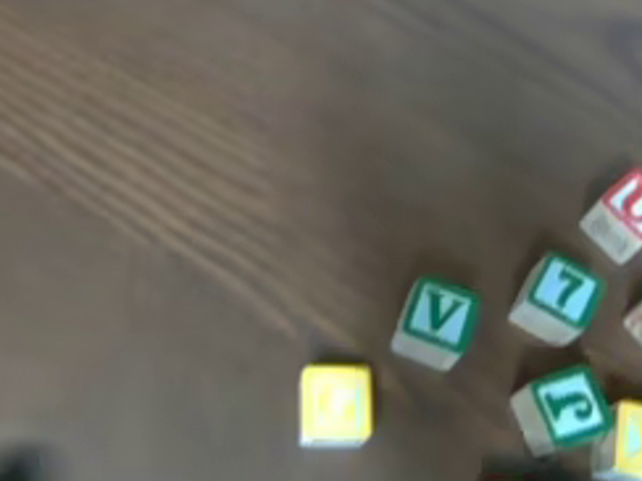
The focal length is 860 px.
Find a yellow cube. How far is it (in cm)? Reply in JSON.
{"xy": [332, 382], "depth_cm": 37.7}
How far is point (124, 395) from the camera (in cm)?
40.1
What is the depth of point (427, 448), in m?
0.396
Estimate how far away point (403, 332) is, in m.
0.388
